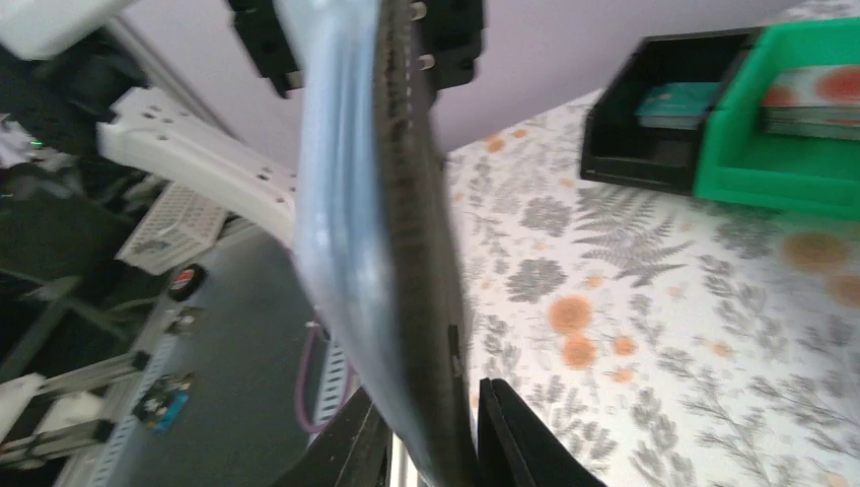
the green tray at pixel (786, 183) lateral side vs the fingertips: right
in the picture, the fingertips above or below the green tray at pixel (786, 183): below
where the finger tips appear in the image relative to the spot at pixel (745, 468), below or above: above
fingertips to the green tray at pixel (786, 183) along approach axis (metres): 0.27
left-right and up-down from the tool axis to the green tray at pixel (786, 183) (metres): right: 0.27; down: 0.03
